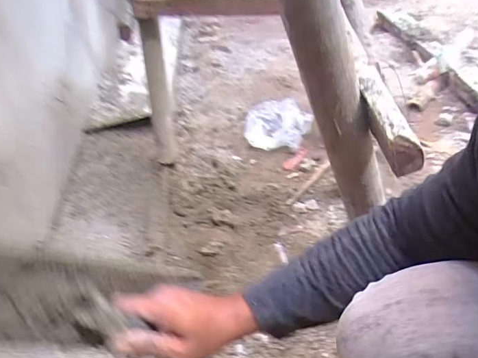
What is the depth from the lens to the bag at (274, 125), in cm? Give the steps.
Edge pixels: (244, 125), (312, 125)
Physical size parallel to the image plane: about 23.7 cm
Size in the image = 312 - 244 = 68 px
Focal length: about 410 px
Depth = focal length * physical size / size in the image = 410 * 23.7 / 68 = 142.9 cm
